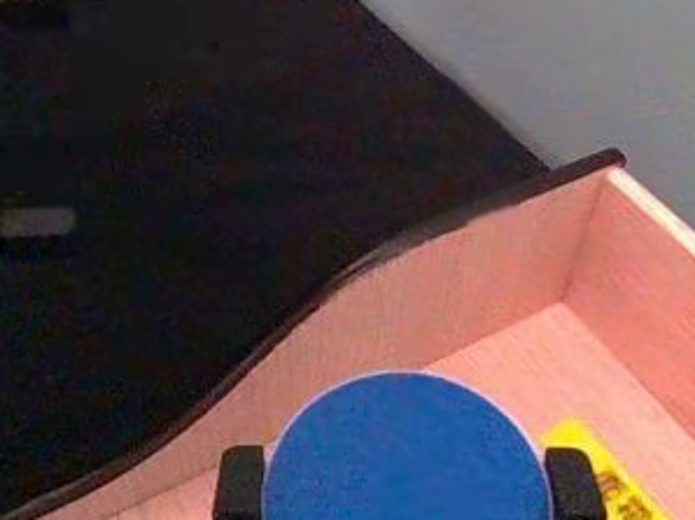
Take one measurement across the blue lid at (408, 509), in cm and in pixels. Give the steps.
True size ≈ 4.6 cm
Edge pixels: (264, 509), (549, 509)
Size in the image = 549 − 264 = 285 px
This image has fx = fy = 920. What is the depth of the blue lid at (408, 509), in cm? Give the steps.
Depth = focal length × true size / size in the image = 920 × 4.6 / 285 = 14.8 cm
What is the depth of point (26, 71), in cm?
47.7
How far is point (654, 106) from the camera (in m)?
0.388
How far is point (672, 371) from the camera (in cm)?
24.5
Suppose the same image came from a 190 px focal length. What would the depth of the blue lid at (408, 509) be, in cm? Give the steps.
Depth = focal length × true size / size in the image = 190 × 4.6 / 285 = 3.1 cm
